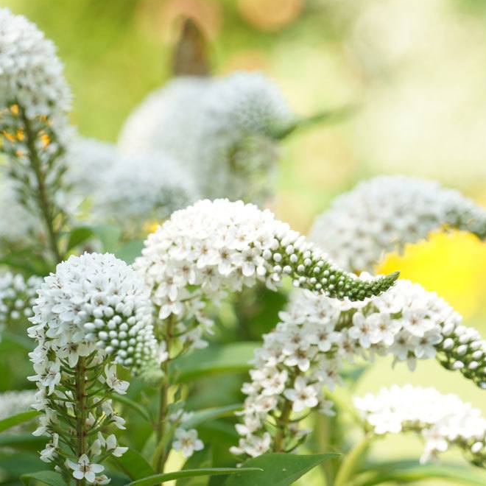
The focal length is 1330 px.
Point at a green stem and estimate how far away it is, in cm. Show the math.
Location: (40, 188)
Edges: (21, 106), (58, 262)
Size in pixels = √((58 - 21)² + (262 - 106)²) = 160 px
Physical size ≈ 7.4 cm
Distance = focal length × physical size / size in pixels = 1330 × 7.4 / 160 = 61.5 cm
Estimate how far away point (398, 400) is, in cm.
53.1
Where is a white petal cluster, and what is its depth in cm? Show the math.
Location: (233, 261)
Edges: (136, 259), (392, 277)
Size in pixels = √((392 - 136)² + (277 - 259)²) = 257 px
Physical size ≈ 9.6 cm
Distance = focal length × physical size / size in pixels = 1330 × 9.6 / 257 = 49.7 cm
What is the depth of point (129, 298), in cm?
45.7
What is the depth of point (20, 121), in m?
0.587
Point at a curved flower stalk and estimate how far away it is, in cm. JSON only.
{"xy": [405, 220], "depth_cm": 59.0}
